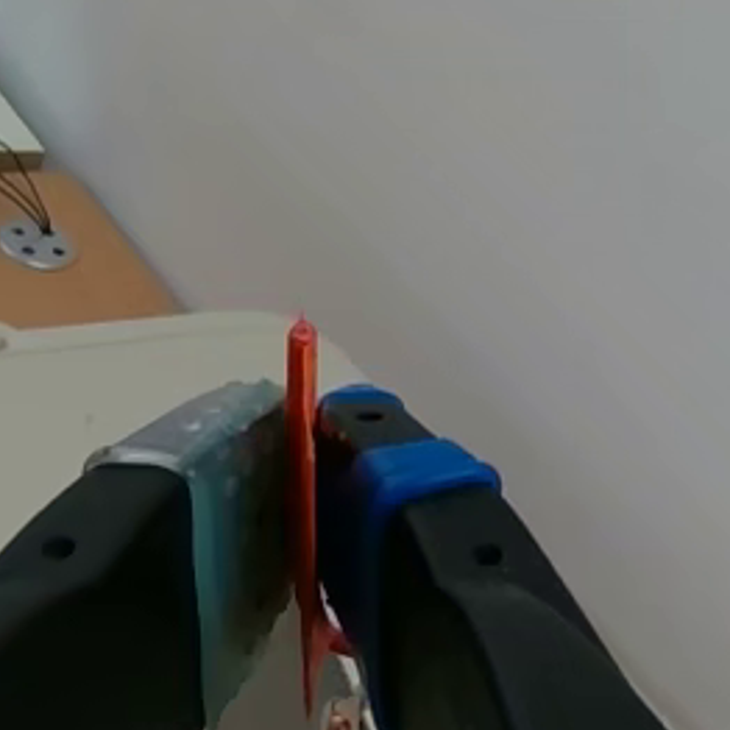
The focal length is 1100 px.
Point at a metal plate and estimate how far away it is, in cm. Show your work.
Location: (40, 249)
Edges: (0, 231), (72, 261)
Span in pixels = sqrt((72 - 0)^2 + (261 - 231)^2) = 78 px
Actual span ≈ 7.2 cm
Depth = focal length * actual span / span in pixels = 1100 * 7.2 / 78 = 101.5 cm
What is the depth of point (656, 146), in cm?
69.8
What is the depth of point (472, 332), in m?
0.827
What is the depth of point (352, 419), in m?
0.118
